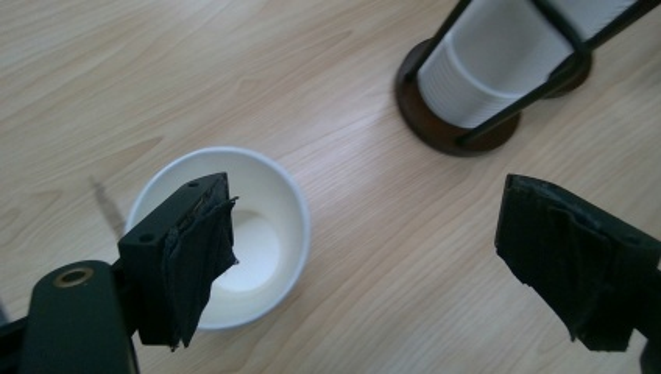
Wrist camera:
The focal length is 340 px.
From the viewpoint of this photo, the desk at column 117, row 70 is 24.9 cm away.
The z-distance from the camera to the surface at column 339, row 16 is 29.2 cm.
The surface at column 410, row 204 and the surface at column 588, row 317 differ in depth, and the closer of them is the surface at column 588, row 317.
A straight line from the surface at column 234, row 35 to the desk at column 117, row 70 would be 9.1 cm long.
